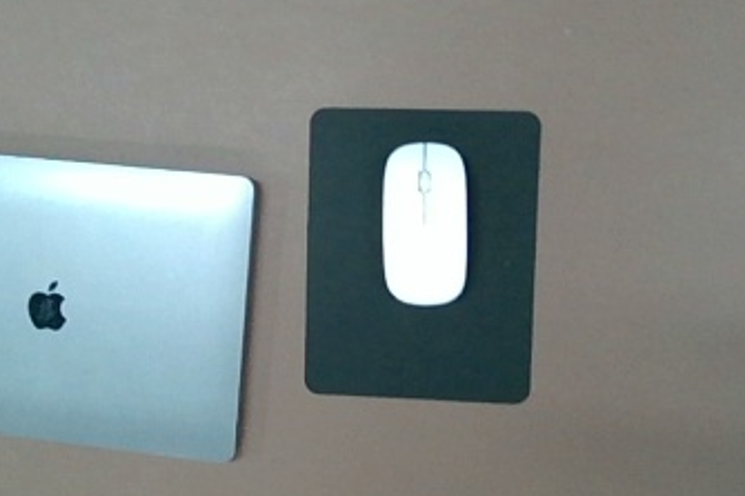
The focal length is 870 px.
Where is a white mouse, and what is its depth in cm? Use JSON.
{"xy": [425, 174], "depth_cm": 59.7}
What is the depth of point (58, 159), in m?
0.64
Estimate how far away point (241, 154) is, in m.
0.63
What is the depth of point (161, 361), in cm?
63.5
